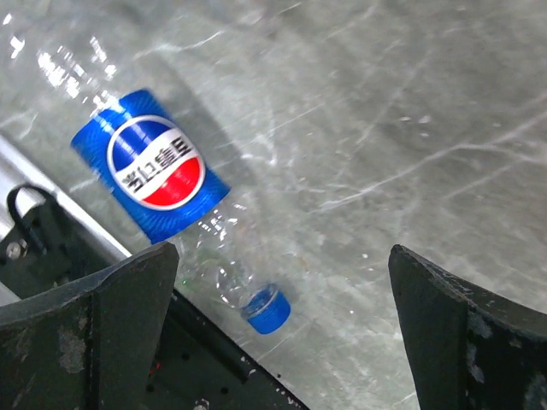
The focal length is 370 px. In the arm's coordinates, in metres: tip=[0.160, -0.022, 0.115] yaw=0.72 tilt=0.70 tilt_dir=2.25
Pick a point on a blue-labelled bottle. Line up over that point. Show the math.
Blue-labelled bottle: at (153, 175)
Going straight down, the gripper lands at: (282, 202)
Gap right in the picture ~ -0.071 m
Gap up in the picture ~ 0.024 m
Picture right, in the arm's axes = (cos(yaw), sin(yaw)) = (cos(0.72), sin(0.72)) = (0.752, 0.659)
Picture up, in the arm's axes = (-sin(yaw), cos(yaw)) = (-0.659, 0.752)
Move = gap right * picture right + gap up * picture up = -0.071 * (0.752, 0.659) + 0.024 * (-0.659, 0.752) = (-0.069, -0.029) m
New position = tip + move = (0.160, -0.022) + (-0.069, -0.029) = (0.091, -0.051) m
Length of the move = sqrt((-0.069)**2 + (-0.029)**2) = 0.075 m
Lined up before the move (within 0.02 m)? 0.075 >= 0.02, so no
